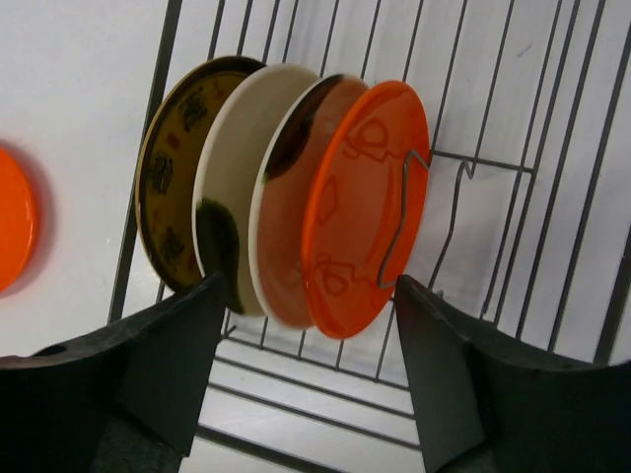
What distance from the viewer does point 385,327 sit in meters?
0.297

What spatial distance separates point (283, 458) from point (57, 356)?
29.3 cm

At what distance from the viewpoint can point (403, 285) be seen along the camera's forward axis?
13.1cm

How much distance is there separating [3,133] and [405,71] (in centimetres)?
36.5

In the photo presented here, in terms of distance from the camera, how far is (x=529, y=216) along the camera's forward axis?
0.280m

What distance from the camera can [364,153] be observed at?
0.637 ft

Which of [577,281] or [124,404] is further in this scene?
[577,281]

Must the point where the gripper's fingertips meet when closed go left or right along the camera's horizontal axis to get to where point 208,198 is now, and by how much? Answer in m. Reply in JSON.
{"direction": "left", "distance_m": 0.046}

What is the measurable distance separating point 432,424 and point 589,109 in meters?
0.277

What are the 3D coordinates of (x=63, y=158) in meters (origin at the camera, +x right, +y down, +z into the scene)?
(-0.234, -0.068, 0.344)

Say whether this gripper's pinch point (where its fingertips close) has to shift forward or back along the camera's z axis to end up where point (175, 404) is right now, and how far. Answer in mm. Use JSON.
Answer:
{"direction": "back", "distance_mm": 50}

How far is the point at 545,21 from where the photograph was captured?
277 millimetres

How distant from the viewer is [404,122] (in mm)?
221

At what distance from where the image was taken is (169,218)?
19.6 cm

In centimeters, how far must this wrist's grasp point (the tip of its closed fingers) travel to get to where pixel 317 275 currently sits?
3.1

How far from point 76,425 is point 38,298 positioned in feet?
1.196

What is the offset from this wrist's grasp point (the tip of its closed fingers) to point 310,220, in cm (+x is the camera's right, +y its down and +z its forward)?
(0.0, -2.5, 1.6)

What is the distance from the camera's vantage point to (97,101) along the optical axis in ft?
1.108

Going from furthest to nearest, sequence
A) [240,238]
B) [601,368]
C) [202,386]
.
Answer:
1. [240,238]
2. [202,386]
3. [601,368]

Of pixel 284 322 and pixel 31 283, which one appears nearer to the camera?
pixel 284 322

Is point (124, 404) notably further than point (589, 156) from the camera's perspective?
No

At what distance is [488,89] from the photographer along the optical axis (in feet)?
0.933

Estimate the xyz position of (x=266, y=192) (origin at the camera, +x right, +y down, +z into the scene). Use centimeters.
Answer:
(-2.5, -1.8, 16.6)

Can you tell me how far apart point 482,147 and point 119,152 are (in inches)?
11.80

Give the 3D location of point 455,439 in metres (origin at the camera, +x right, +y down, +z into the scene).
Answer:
(0.027, 0.043, 0.079)

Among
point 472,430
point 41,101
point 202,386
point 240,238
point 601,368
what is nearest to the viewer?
point 601,368

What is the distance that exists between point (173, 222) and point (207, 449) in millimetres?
228
